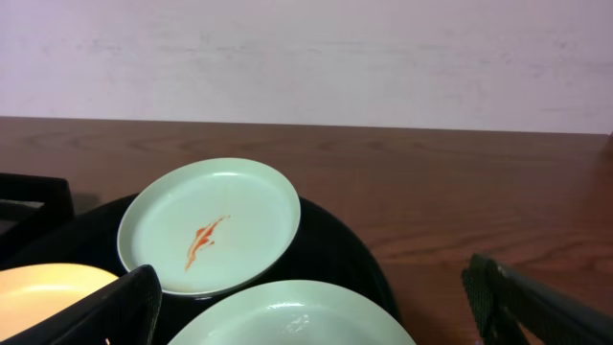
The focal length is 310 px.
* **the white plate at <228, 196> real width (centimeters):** 17.8
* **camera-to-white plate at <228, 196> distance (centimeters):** 36.1
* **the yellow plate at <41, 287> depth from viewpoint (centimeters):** 26.2
